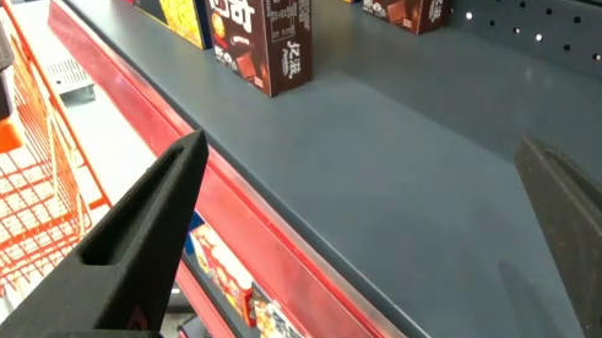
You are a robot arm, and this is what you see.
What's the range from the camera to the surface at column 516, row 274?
roughly 19.6 centimetres

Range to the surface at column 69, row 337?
roughly 6.6 centimetres

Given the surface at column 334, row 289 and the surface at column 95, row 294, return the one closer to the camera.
the surface at column 95, row 294

